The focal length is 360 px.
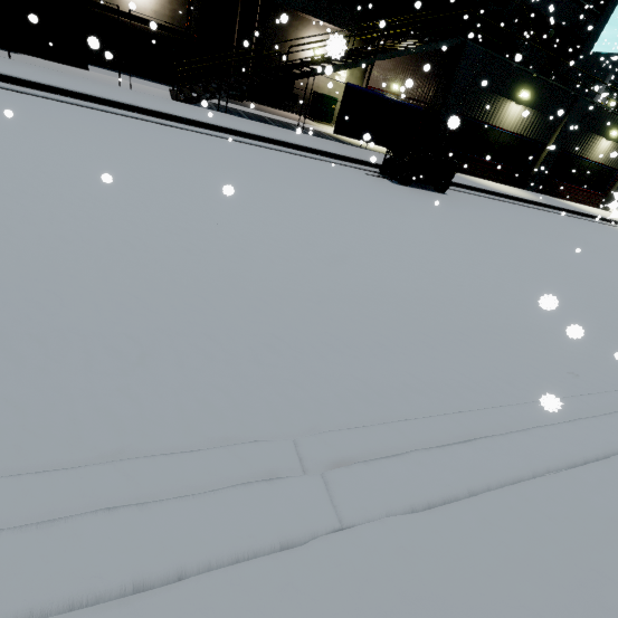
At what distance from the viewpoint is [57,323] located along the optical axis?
2969 millimetres

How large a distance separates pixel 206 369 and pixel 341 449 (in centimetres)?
127

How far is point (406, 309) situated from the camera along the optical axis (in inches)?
188

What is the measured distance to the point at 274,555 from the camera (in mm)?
1713

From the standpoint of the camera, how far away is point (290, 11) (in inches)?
755

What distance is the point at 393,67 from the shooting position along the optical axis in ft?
65.5

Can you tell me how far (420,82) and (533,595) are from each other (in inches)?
829

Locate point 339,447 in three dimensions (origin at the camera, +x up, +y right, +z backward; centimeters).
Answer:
(-100, 22, -256)

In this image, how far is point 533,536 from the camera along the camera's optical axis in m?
2.13

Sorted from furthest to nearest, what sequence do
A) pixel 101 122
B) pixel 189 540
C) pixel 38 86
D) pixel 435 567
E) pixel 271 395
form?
pixel 38 86 > pixel 101 122 > pixel 271 395 > pixel 435 567 > pixel 189 540

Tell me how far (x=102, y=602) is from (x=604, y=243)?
59.8 feet

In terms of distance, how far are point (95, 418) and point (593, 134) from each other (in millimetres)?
27547

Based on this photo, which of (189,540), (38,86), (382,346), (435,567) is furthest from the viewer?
(38,86)

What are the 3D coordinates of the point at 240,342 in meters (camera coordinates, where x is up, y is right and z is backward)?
(-0.32, -0.63, -3.35)

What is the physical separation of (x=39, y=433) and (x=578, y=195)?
2933 centimetres

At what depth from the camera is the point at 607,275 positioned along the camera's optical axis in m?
9.59

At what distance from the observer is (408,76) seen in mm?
18810

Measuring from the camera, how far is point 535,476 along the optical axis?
2.53 metres

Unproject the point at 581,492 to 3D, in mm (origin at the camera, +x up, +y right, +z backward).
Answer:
(-1336, 1987, -2539)

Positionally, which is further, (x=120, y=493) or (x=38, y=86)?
(x=38, y=86)

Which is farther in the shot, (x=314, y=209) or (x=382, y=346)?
(x=314, y=209)

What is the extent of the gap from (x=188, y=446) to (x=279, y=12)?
23450mm

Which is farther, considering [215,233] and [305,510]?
[215,233]
